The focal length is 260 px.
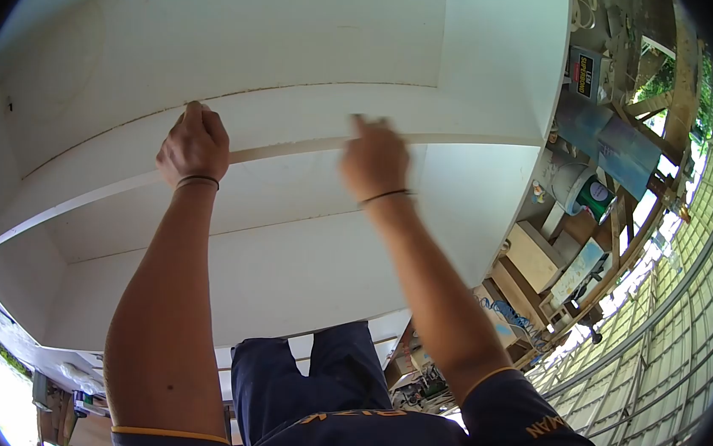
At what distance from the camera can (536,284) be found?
4.869ft

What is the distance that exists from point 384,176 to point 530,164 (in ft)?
1.52

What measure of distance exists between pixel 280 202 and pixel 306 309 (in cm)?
43.4

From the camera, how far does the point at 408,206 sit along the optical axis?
0.28 meters

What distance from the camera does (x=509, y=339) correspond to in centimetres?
170.7

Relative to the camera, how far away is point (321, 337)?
2.056 ft

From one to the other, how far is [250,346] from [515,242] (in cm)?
180.3

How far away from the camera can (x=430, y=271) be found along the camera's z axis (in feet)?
0.85

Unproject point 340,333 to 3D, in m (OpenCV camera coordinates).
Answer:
(-0.040, 0.274, 0.613)

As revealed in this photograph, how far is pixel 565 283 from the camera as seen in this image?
3.998ft

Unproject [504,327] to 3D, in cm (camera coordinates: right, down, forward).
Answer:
(114.6, 79.8, 167.3)

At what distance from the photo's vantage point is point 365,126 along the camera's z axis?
0.30m

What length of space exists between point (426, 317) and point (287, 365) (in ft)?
1.35

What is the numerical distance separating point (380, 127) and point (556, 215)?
6.218 feet

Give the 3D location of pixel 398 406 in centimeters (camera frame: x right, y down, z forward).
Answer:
(81.1, 342.0, 398.9)

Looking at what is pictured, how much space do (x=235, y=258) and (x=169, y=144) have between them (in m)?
0.59

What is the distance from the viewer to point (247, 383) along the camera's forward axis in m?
0.45

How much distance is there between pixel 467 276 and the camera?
80.4 centimetres
